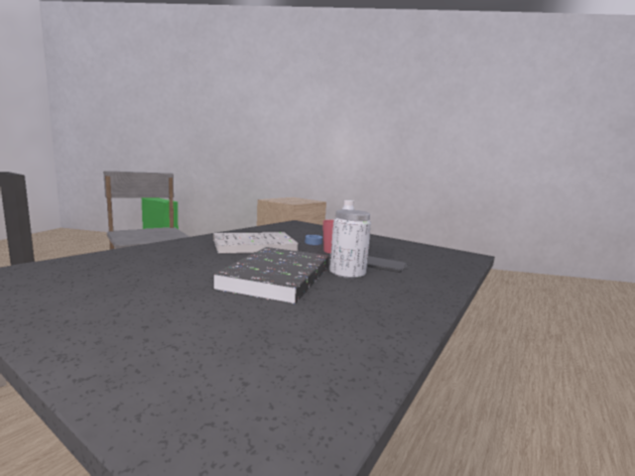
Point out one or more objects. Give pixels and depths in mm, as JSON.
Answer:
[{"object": "jar", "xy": [350, 243], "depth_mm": 702}, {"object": "book", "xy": [273, 274], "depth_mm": 628}]

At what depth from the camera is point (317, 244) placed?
1007 mm

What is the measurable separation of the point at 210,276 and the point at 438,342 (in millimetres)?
439

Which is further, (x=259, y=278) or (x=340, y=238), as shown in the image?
(x=340, y=238)

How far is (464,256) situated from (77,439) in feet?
3.134

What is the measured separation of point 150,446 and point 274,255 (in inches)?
19.59

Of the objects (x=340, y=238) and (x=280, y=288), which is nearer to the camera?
(x=280, y=288)

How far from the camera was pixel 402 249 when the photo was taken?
3.355 ft

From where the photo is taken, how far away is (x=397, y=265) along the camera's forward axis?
0.819 metres

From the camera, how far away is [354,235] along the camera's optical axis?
0.699m

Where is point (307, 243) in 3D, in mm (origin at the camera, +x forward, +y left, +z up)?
(1011, 31, -16)

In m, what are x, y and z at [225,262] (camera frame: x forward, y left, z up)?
(0.776, 0.210, -0.056)

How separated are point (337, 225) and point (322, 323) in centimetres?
25.6

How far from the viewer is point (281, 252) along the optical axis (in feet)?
2.569

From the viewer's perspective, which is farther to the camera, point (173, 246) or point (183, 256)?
point (173, 246)

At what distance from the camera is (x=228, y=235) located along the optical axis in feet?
3.129

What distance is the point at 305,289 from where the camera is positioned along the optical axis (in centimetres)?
62.1

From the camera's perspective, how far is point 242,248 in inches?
34.11
